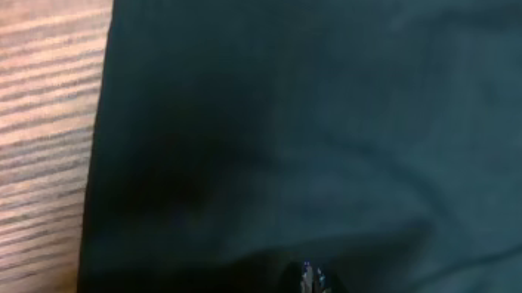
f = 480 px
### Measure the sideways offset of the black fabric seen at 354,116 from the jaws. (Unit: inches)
Right: 0.5 inches

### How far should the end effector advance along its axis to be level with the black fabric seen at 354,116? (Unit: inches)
2.8 inches

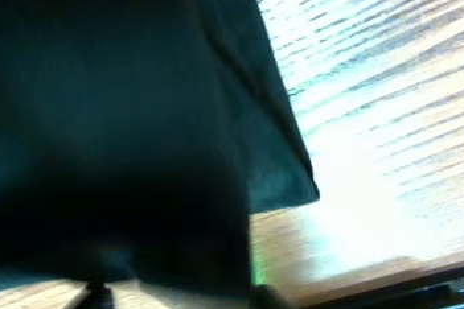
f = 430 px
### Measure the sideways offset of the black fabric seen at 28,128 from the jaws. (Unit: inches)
Left: 1.4 inches

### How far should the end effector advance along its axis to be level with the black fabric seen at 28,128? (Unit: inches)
1.0 inches

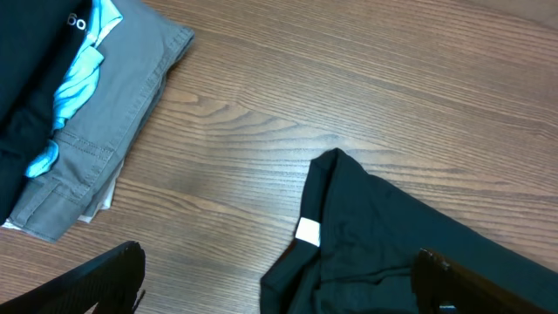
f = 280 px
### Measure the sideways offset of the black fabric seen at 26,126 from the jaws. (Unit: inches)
Left: 8.5 inches

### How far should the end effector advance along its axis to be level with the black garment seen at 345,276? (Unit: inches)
7.1 inches

